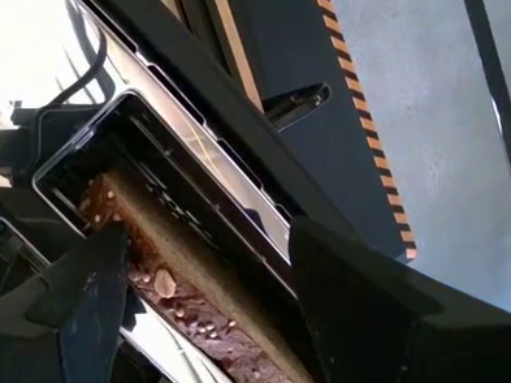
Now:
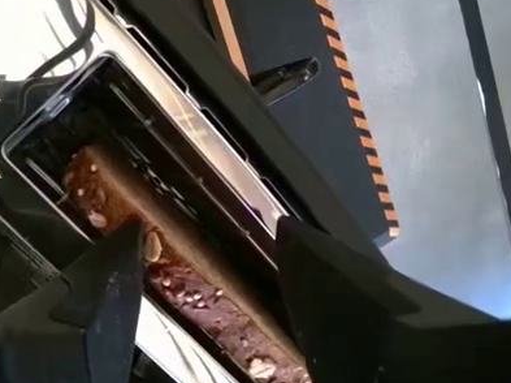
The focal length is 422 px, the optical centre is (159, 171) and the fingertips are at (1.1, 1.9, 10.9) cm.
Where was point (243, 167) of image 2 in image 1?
[254, 190]
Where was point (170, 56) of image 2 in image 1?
[188, 90]
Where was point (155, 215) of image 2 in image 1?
[169, 242]
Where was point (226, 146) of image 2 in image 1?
[238, 171]
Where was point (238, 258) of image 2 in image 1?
[253, 280]
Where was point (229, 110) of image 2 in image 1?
[242, 138]
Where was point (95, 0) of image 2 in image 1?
[117, 39]
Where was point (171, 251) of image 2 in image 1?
[185, 285]
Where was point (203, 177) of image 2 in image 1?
[219, 204]
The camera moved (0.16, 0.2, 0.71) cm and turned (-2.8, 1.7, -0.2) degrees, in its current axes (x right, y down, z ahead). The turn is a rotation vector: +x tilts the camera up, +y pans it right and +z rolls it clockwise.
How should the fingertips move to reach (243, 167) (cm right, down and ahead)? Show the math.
In image 1: (254, 190)
Lens distortion: small
Without the rotation = (254, 190) rotated by (2.8, -1.7, 0.2) degrees = (241, 170)
Disparity in y = 170 - 167 = 3 px, too small to triangulate
Estimated depth ~ 10.6 cm
Right of the camera = (x - centre x) * depth / focal length = (243 - 159) * 10.6 / 422 = 2.1 cm
Down from the camera = (y - centre y) * depth / focal length = (167 - 171) * 10.6 / 422 = -0.1 cm
Offset = (right, down, depth) - fingertips = (2.1, -0.1, 10.6) - (1.1, 1.9, 10.9) = (1.0, -2.0, -0.3) cm
Would closing now pinch that exact spot? no
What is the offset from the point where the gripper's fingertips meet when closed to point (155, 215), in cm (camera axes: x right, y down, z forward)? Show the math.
In image 1: (169, 242)
Lens distortion: small
Without the rotation = (169, 242) rotated by (2.8, -1.7, 0.2) degrees = (156, 221)
Disparity in y = 221 - 215 = 6 px, too small to triangulate
Estimated depth ~ 10.2 cm
Right of the camera = (x - centre x) * depth / focal length = (155 - 159) * 10.2 / 422 = -0.1 cm
Down from the camera = (y - centre y) * depth / focal length = (215 - 171) * 10.2 / 422 = 1.1 cm
Offset = (right, down, depth) - fingertips = (-0.1, 1.1, 10.2) - (1.1, 1.9, 10.9) = (-1.2, -0.8, -0.7) cm
Would closing now pinch that exact spot? yes
